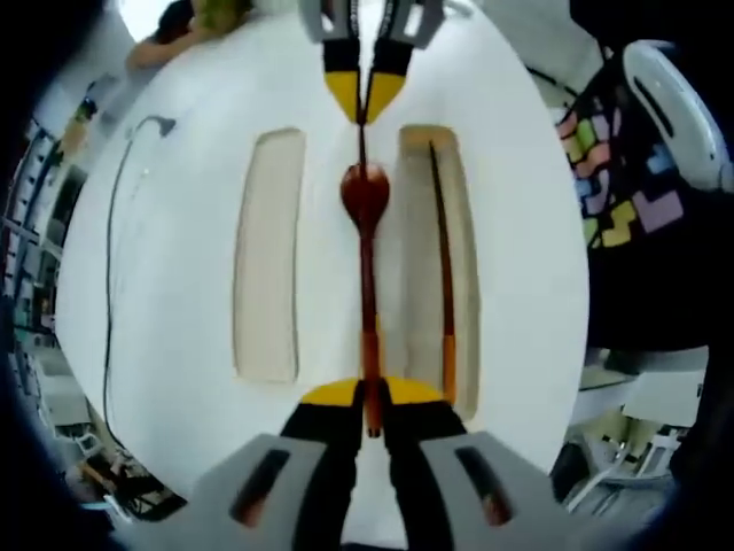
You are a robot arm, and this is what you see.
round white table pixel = (172, 344)
